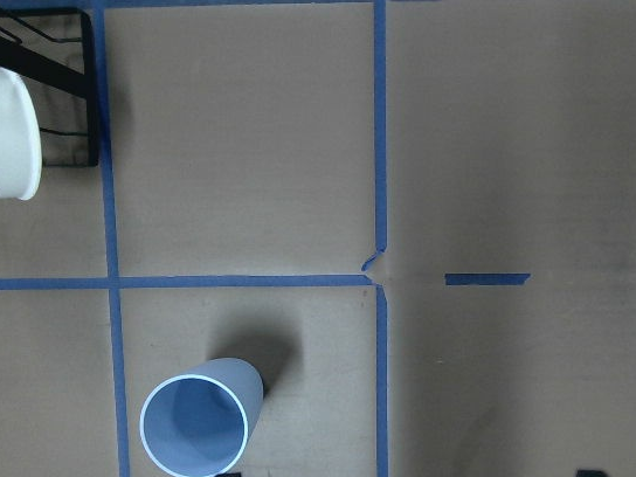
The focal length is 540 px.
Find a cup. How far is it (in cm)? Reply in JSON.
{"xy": [199, 417], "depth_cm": 46.4}
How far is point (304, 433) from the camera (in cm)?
49.5
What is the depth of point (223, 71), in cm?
46.2
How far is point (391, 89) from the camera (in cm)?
46.0
